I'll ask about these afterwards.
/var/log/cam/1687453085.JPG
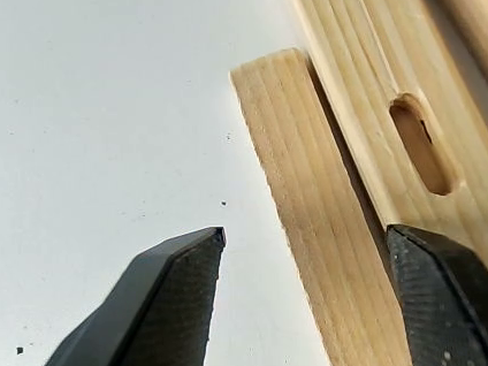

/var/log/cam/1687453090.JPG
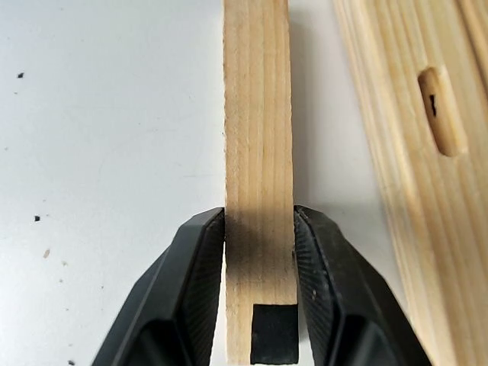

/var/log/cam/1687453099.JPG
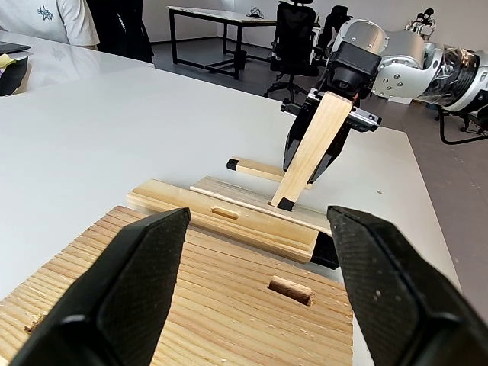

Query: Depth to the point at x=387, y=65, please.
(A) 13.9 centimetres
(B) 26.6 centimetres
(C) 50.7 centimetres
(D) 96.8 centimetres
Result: (B)
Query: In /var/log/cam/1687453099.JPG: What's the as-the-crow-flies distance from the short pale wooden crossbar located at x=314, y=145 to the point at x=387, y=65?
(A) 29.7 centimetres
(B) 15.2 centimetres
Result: (B)
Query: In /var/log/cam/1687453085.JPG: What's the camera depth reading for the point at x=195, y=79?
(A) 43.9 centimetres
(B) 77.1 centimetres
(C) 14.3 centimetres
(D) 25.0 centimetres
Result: (C)
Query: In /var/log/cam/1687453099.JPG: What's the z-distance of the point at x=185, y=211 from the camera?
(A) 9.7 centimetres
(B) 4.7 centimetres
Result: (A)
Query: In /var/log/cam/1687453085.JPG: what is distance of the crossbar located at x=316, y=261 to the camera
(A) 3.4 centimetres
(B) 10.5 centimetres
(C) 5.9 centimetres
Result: (B)
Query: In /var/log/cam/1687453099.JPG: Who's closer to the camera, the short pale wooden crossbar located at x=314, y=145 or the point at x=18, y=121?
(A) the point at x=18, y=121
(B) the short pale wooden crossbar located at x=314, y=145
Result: (B)
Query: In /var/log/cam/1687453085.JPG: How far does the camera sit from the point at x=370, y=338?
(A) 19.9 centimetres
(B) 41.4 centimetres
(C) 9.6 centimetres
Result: (C)
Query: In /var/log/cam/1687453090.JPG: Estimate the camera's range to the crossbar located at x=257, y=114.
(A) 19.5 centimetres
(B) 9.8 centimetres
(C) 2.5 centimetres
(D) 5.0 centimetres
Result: (B)
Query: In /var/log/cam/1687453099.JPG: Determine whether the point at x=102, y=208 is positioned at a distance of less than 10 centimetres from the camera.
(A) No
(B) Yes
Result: (A)
